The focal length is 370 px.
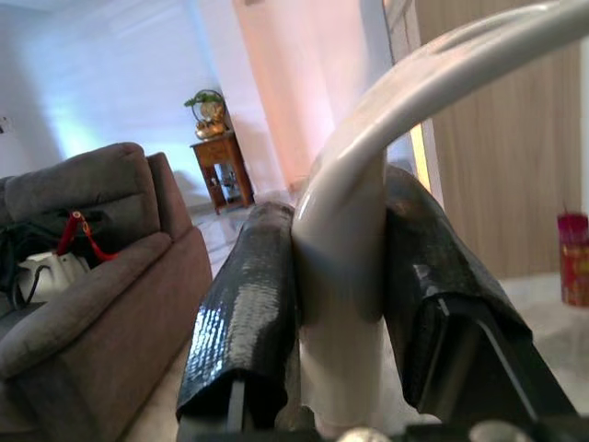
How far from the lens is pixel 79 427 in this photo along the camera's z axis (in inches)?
39.84

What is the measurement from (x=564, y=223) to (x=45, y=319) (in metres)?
1.513

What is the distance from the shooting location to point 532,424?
0.215 feet

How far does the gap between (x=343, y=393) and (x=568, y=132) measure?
141.0 cm

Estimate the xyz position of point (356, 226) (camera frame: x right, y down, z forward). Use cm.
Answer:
(1.1, 0.2, 6.7)

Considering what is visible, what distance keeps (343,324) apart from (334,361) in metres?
0.014

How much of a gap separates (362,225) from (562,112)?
55.30 inches

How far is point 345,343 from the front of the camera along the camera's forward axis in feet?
0.281

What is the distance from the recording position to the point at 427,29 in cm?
115.8

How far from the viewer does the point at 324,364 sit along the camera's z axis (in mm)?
90

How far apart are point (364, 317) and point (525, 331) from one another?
0.033 meters

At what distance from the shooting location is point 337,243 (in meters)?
0.069

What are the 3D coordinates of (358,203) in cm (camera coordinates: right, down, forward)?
(1.1, -0.2, 6.6)

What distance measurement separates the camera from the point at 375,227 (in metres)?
0.069

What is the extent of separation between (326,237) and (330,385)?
1.87 inches

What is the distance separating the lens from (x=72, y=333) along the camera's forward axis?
3.182 feet

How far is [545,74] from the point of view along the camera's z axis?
1.131 m

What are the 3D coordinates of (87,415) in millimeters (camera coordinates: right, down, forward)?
(-558, 543, 1006)
